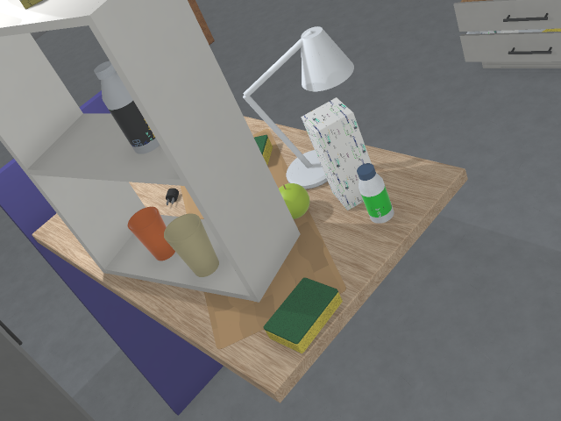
Q: How far is the bottle at (374, 194) from me, looking through this camera? Use a full sentence.
A: In this image, the depth of the bottle at (374, 194) is roughly 113.4 cm.
Q: In this image, which is closer: the sponge at (302, 314) or the spot at (321, 162)? Use a full sentence.
A: In this photo, of the sponge at (302, 314) and the spot at (321, 162), the one closer to the camera is the sponge at (302, 314).
Q: Checking: how far is the box at (338, 148) from my camera right now? Use a full sentence.
A: The range from the camera to the box at (338, 148) is 115.5 cm.
Q: What is the depth value of the spot at (353, 146)? Use a full sentence.
A: Measured from the camera, the spot at (353, 146) is 116.3 cm away.
